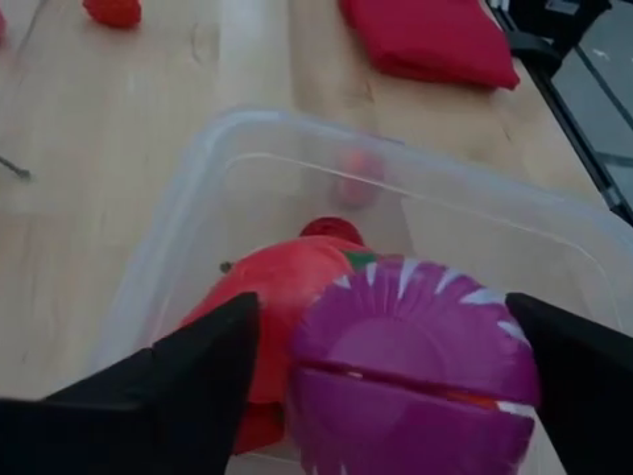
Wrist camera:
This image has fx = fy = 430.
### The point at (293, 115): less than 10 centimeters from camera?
No

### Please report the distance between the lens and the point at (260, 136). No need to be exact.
From the viewpoint of this photo, the point at (260, 136) is 22 centimeters away.

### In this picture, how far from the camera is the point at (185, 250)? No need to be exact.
From where the picture was taken, the point at (185, 250) is about 18 centimeters away.

